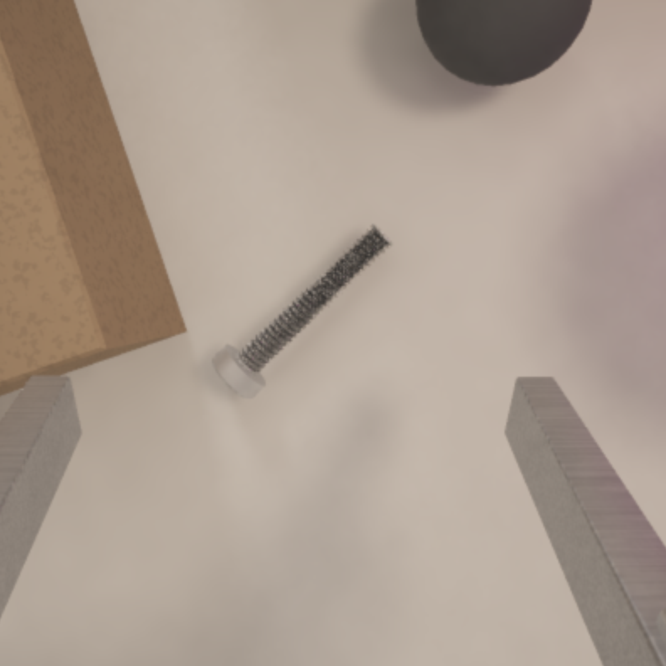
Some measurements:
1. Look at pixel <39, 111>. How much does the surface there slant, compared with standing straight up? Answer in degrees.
0
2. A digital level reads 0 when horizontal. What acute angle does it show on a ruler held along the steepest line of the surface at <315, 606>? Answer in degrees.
0
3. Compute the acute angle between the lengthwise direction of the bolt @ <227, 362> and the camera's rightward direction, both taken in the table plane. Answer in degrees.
44
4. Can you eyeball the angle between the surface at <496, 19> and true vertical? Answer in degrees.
52
